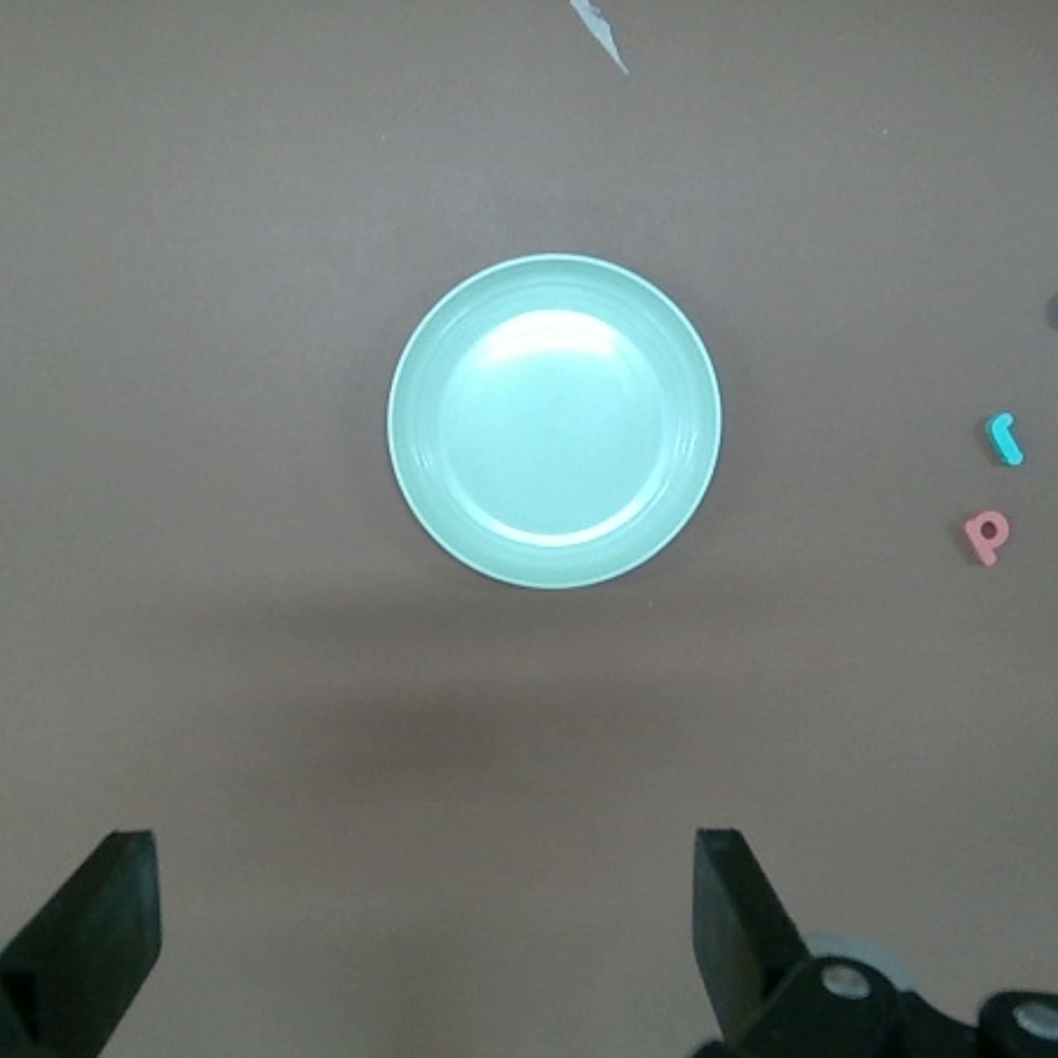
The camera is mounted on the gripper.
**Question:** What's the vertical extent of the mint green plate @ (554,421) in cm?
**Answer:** 2.0 cm

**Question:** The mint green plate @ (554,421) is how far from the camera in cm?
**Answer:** 56.0 cm

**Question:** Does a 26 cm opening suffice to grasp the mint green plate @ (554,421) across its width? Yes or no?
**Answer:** Yes

